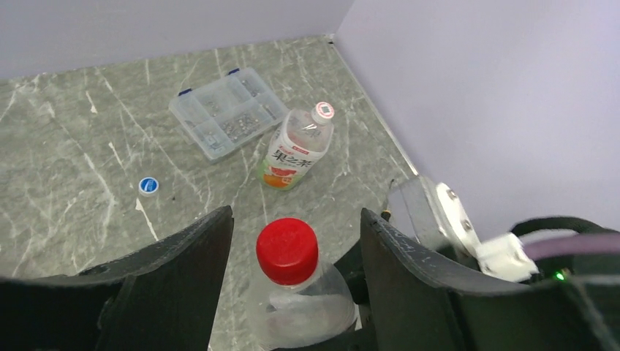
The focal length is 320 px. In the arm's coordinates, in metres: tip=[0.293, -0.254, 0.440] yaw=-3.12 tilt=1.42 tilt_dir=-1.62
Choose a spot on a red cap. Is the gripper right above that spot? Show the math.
Red cap: pixel (287, 246)
Where the gripper would land: (283, 226)
Gap right in the image ≈ 0.003 m
Gap up in the image ≈ -0.011 m
Image right, in the arm's axes = (cos(yaw), sin(yaw)) = (cos(-3.12), sin(-3.12)) = (-1.000, -0.022)
Image up, in the arm's axes = (-sin(yaw), cos(yaw)) = (0.022, -1.000)
Move = gap right · image right + gap up · image up = 0.003 · (-1.000, -0.022) + (-0.011) · (0.022, -1.000) = (-0.003, 0.011) m
Target = tip + move = (0.293, -0.254) + (-0.003, 0.011) = (0.290, -0.243) m
Length of the move = √((-0.003)² + 0.011²) = 0.011 m
Lined up (within 0.02 m)? 0.011 < 0.02, so yes
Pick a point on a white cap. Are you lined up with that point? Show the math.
White cap: pixel (324, 110)
Where the gripper would land: (283, 226)
Gap right in the image ≈ 0.111 m
Gap up in the image ≈ 0.255 m
Image right, in the arm's axes = (cos(yaw), sin(yaw)) = (cos(-3.12), sin(-3.12)) = (-1.000, -0.022)
Image up, in the arm's axes = (-sin(yaw), cos(yaw)) = (0.022, -1.000)
Move = gap right · image right + gap up · image up = 0.111 · (-1.000, -0.022) + 0.255 · (0.022, -1.000) = (-0.105, -0.257) m
Target = tip + move = (0.293, -0.254) + (-0.105, -0.257) = (0.188, -0.511) m
Length of the move = √((-0.105)² + (-0.257)²) = 0.278 m
Lined up (within 0.02 m)? 0.278 ≥ 0.02, so no
